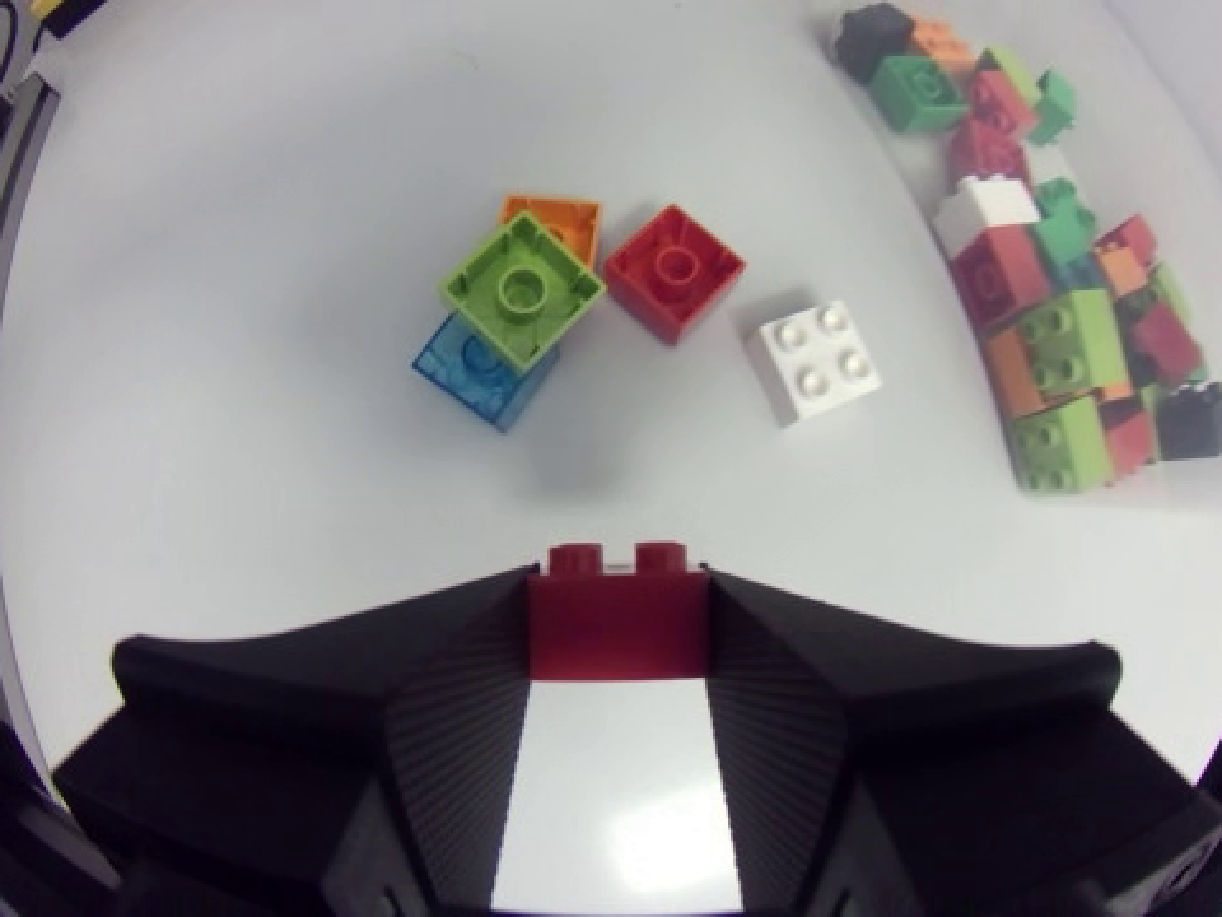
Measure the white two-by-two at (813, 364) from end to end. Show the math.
True size ≈ 3.1 cm
Endpoints: (790, 314), (834, 406)
Apparent size = √((834 - 790)² + (406 - 314)²) = 102 px
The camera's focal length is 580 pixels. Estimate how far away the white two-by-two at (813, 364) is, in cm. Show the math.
Depth = focal length × true size / apparent size = 580 × 3.1 / 102 = 17.6 cm
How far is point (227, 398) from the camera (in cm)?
17.9
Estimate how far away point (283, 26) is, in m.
0.216
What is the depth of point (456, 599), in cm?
7.5
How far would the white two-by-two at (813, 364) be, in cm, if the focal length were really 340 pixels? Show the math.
Depth = focal length × true size / apparent size = 340 × 3.1 / 102 = 10.3 cm
